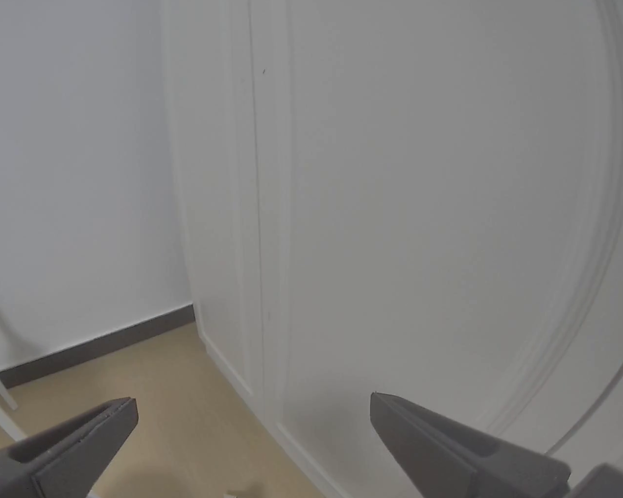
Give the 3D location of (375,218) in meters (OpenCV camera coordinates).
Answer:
(0.058, -0.027, 0.229)

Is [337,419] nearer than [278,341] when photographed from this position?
Yes

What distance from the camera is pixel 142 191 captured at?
69.7cm

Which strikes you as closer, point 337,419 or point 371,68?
point 371,68

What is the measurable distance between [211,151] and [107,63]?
568 mm

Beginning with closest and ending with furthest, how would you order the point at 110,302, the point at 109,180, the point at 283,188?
the point at 283,188 → the point at 109,180 → the point at 110,302

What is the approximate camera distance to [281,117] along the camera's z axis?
273 mm

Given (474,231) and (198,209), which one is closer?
(474,231)

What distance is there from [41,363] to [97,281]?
0.407 metres

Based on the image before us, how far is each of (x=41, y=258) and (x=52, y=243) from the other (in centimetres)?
6.2

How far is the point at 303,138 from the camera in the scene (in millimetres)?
261

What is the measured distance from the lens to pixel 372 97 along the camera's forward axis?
0.198 metres

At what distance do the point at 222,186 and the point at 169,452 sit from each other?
2.211 ft

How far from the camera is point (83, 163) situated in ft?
1.754

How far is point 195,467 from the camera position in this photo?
17.47 inches

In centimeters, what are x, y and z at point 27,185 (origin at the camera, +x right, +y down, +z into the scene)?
(-78.0, -21.3, 42.2)

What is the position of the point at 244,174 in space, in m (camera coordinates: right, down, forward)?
(-0.093, -0.110, 0.352)

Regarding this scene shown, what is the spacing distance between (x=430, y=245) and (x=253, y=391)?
0.536m

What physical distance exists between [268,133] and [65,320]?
0.907 metres

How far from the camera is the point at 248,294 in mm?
435

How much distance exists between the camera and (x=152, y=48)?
576 millimetres

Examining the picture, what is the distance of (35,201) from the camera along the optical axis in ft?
1.478

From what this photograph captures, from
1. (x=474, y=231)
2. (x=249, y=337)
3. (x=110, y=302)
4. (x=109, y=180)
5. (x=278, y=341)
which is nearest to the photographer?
(x=474, y=231)
